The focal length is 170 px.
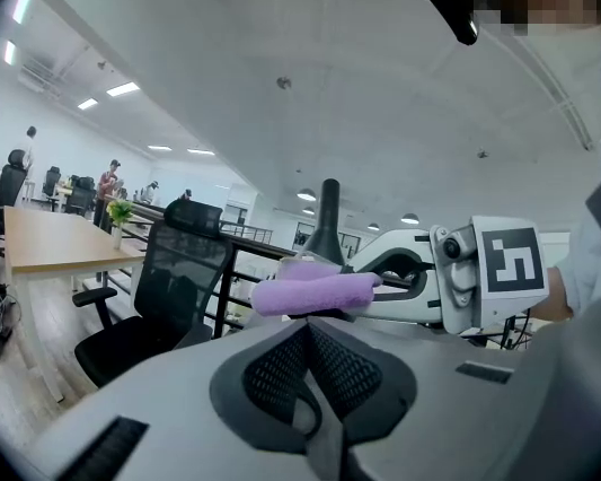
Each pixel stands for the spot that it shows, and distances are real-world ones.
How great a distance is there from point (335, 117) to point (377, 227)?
5.558 metres

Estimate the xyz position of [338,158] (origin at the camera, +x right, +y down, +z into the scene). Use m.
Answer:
(0.913, -1.972, 3.755)

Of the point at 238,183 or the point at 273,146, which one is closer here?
the point at 273,146

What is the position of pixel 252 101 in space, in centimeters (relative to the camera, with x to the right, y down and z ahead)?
(-80.5, -220.7, 218.3)

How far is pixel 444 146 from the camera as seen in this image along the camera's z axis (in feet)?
7.626

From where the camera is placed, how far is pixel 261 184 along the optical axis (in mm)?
4989

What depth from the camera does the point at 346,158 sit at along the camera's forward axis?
3.688 metres

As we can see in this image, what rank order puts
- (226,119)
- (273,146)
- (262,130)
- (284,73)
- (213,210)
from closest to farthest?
(213,210) < (284,73) < (226,119) < (262,130) < (273,146)

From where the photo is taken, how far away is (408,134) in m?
2.431

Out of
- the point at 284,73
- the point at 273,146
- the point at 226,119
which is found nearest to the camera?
the point at 284,73

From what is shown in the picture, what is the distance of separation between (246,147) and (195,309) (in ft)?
10.947

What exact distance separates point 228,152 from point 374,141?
2915mm

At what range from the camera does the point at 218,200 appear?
5.288m

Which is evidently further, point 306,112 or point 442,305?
point 306,112

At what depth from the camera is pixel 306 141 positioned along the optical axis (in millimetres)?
3360

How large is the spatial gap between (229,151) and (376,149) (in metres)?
3.000

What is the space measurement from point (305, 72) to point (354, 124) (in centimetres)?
128.2

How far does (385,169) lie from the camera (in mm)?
3691

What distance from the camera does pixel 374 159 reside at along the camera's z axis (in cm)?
343.6

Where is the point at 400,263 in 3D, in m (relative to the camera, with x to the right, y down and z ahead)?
(0.106, 0.026, 0.163)

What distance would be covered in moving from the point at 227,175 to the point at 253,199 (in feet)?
4.069

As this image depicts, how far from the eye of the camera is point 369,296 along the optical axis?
0.441 feet
